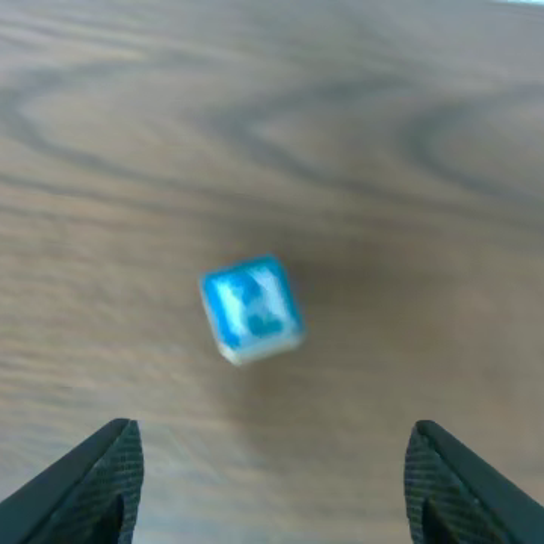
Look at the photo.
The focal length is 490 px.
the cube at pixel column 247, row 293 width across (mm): 32
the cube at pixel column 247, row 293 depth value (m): 0.18
